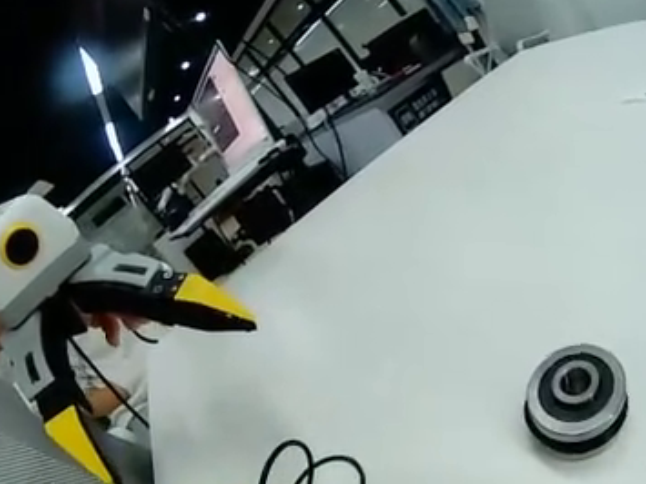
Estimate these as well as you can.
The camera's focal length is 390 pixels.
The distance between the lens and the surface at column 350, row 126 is 2.148 metres.
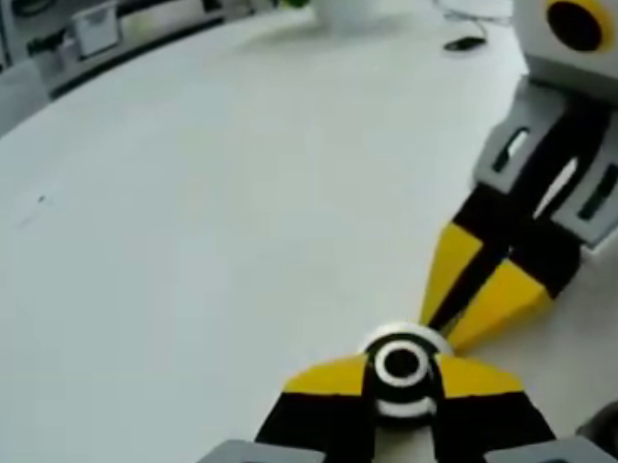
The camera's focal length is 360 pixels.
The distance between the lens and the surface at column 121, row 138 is 0.393 metres.
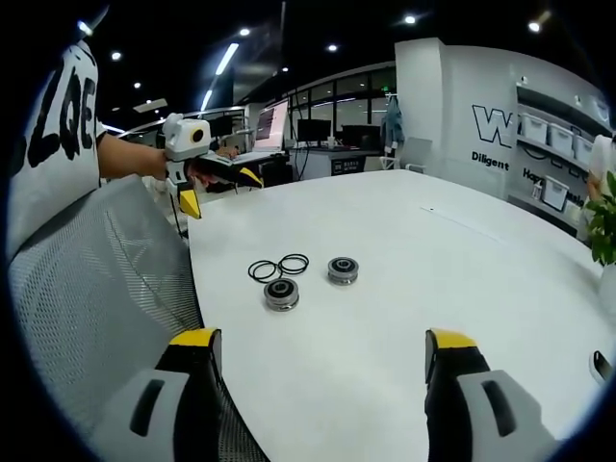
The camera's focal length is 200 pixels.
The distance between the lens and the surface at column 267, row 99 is 3.984 metres.
